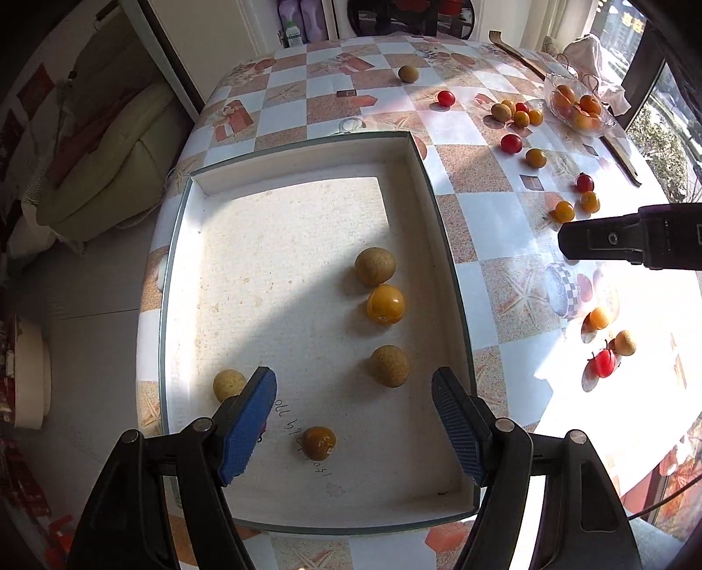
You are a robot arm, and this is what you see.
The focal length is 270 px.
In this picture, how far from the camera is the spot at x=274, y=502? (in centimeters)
About 15.3cm
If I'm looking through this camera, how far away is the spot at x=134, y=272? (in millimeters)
About 919mm
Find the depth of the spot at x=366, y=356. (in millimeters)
About 180mm
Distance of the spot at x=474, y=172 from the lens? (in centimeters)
About 22.1cm
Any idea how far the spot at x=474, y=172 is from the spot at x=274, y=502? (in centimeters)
About 32.9cm
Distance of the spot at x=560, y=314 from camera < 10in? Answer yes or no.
Yes
